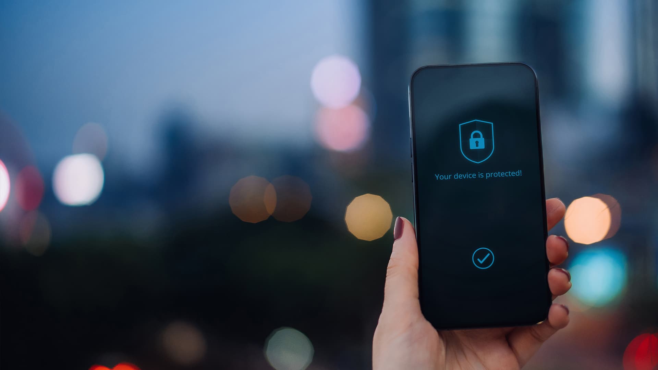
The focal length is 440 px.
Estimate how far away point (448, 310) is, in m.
0.25
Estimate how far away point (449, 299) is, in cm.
25.1
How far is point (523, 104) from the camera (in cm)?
25.6
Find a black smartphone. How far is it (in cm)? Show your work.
Location: (478, 195)
Endpoints: (470, 65), (488, 326)
Apparent size = √((488 − 470)² + (326 − 65)²) = 262 px
True size ≈ 15.2 cm
Depth = focal length × true size / apparent size = 440 × 15.2 / 262 = 25.5 cm
